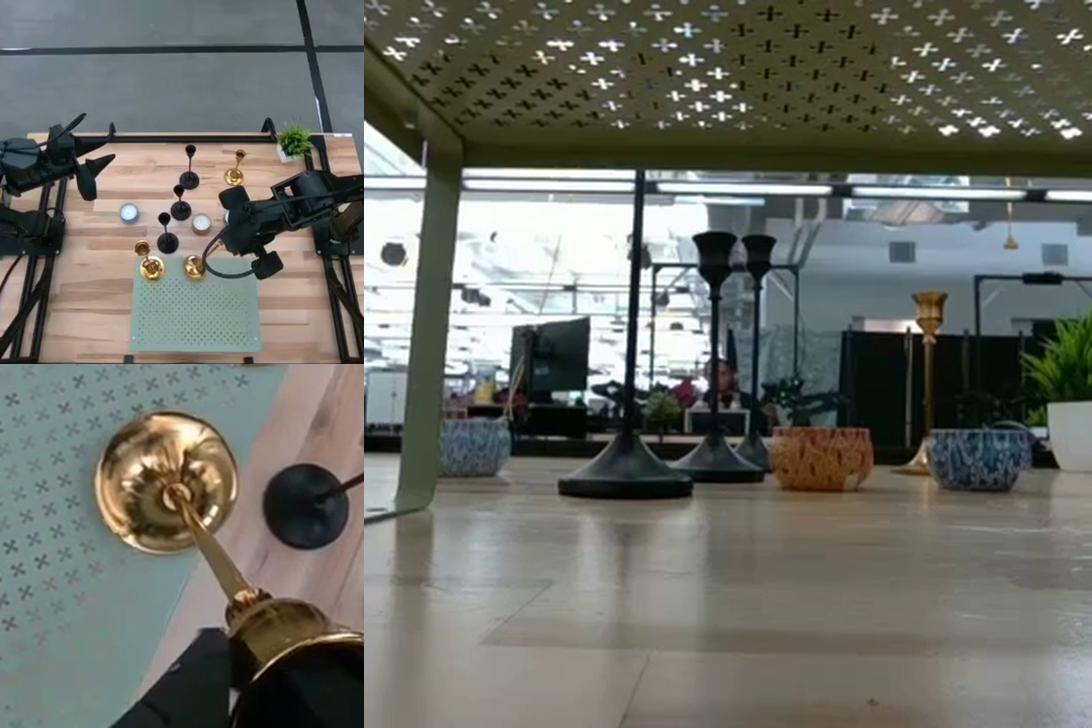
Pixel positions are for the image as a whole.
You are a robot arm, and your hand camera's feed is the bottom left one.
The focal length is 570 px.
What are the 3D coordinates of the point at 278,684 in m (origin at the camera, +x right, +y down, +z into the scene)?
(0.015, 0.021, 0.087)

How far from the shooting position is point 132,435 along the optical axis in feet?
0.851

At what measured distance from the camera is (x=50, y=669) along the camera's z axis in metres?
0.263

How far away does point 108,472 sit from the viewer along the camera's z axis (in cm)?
25.8

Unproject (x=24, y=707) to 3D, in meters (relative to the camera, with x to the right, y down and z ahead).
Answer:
(-0.072, 0.074, 0.259)

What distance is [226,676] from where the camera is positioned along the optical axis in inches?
3.25

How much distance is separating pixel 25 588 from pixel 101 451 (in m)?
0.075

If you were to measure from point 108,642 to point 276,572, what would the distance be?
0.676 feet

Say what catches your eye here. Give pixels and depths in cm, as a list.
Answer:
- gold candle holder (169, 486): 24.8 cm

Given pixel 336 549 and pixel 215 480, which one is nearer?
pixel 215 480

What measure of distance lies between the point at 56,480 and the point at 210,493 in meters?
0.076

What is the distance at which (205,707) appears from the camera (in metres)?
0.072

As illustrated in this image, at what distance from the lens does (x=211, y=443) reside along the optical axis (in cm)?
26.1

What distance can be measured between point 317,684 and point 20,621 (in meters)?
0.208

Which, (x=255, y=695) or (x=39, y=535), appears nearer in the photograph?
(x=255, y=695)

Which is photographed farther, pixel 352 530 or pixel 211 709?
pixel 352 530

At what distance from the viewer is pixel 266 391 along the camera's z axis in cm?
29.6

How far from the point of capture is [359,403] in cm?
47.2
